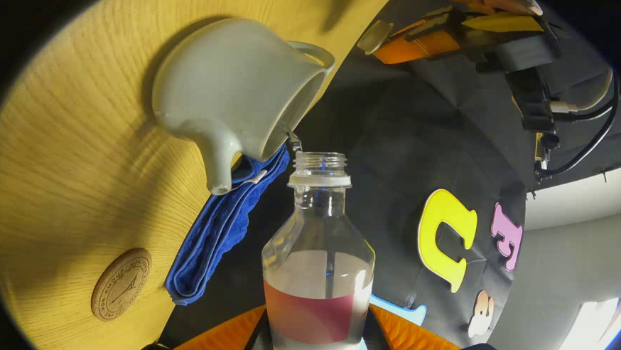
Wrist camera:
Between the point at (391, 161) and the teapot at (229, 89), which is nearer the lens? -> teapot at (229, 89)
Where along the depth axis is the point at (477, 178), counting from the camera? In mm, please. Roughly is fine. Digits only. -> 827
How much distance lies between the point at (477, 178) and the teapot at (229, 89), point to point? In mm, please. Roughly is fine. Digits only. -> 1071
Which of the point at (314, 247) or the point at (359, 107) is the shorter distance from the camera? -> point at (314, 247)
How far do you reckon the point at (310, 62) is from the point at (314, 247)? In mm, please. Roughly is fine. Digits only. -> 83
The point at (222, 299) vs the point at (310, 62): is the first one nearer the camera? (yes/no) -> No.
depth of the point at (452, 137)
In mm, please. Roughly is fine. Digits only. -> 861
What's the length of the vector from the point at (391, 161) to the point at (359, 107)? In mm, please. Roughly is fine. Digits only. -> 245
